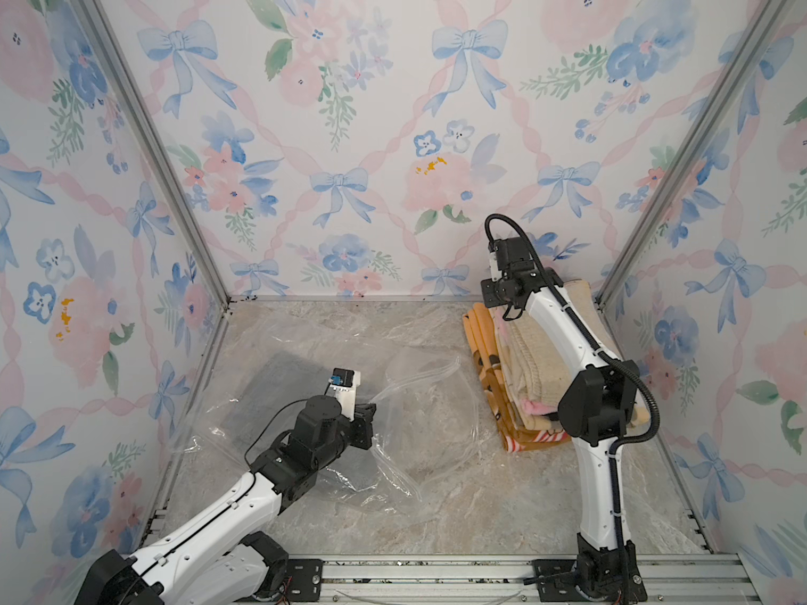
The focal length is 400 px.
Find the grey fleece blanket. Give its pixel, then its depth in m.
(270, 383), 0.989 m
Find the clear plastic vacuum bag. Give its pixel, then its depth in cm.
(428, 411), 99.5 cm
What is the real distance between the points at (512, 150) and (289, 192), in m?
0.551
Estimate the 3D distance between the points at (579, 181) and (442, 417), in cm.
67.5
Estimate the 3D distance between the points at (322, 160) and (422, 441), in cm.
71.1
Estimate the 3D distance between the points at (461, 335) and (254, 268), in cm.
64.7
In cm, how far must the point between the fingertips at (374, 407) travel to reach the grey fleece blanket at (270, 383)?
32.1
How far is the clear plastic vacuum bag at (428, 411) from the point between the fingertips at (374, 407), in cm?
22.6
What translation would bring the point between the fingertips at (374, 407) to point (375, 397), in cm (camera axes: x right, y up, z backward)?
0.3, 2.2, 1.7
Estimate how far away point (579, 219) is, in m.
1.063
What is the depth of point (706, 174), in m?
0.875
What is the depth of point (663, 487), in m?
0.877
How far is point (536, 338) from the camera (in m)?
0.903
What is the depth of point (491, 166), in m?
0.955
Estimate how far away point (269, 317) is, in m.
1.184
